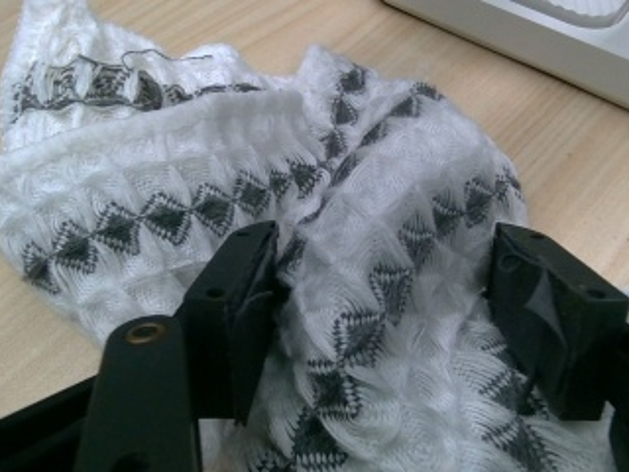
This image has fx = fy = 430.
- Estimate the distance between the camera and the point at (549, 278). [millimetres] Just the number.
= 73
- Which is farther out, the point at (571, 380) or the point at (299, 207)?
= point at (299, 207)
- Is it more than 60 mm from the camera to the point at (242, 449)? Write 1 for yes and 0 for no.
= 1
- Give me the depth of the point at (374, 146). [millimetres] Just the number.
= 93
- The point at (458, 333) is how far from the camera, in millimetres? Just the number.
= 87
